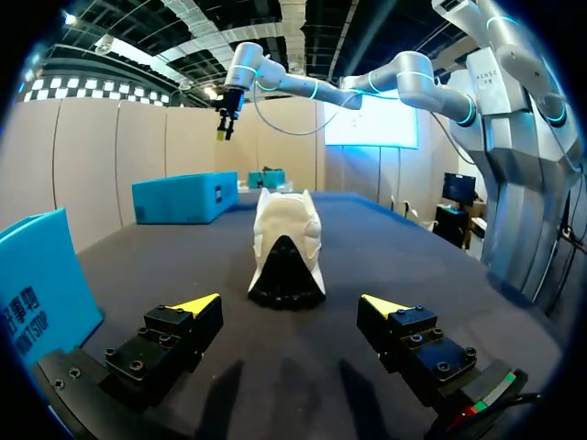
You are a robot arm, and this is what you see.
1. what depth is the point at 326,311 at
Around 20.2 centimeters.
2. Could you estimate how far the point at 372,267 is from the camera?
Around 29.6 centimeters.
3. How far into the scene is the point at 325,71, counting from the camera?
Around 401.5 centimeters.
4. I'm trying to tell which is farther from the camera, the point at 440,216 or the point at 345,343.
The point at 440,216.
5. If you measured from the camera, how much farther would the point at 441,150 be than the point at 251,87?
Around 140.1 centimeters.
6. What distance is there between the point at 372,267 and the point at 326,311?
Around 13.6 centimeters.
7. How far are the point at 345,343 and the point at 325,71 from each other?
Around 581.5 centimeters.
